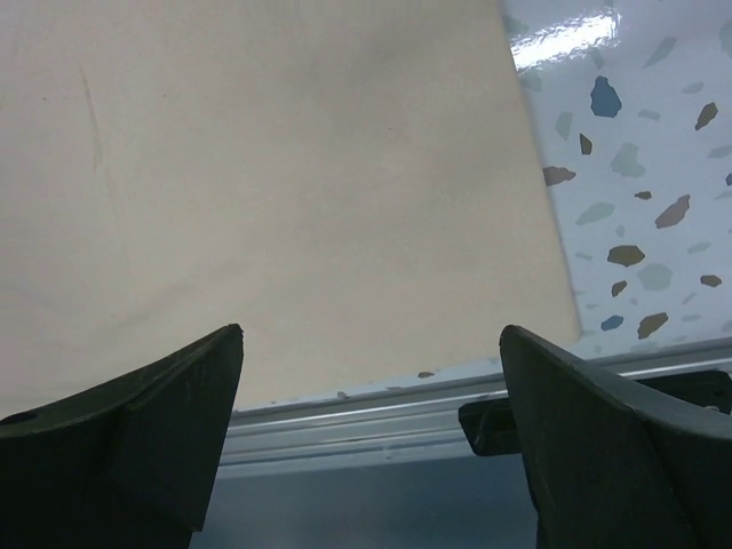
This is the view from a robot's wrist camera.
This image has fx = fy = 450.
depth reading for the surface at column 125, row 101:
23.7cm
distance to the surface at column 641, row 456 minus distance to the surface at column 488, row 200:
-18.3cm
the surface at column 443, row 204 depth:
25.8cm
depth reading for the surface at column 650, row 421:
7.0cm
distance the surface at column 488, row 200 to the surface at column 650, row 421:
19.7cm
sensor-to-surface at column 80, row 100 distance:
23.9cm
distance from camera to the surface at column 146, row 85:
23.0cm
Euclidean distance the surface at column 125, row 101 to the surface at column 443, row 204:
18.1cm
